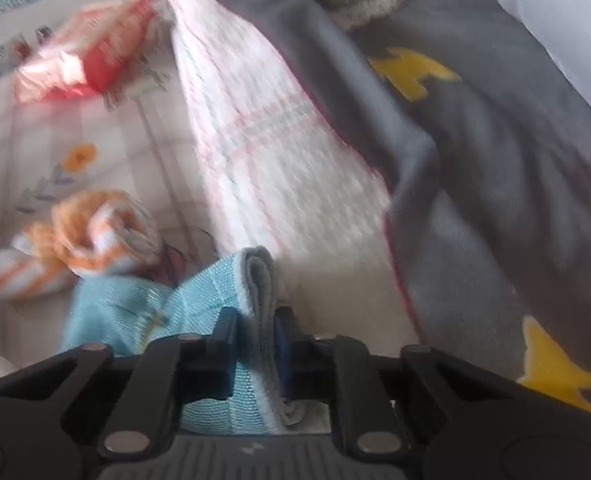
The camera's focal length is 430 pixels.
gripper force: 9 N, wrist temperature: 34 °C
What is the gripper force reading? 9 N
camera to the dark grey blanket seen at (505, 165) distance pls
Give it in m. Format: JSON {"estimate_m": 0.195}
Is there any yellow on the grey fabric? yes
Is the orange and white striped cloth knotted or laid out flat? knotted
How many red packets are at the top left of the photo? one
From the camera, how far is the blue towel seen at (247, 285), in m? Format: JSON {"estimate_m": 0.117}
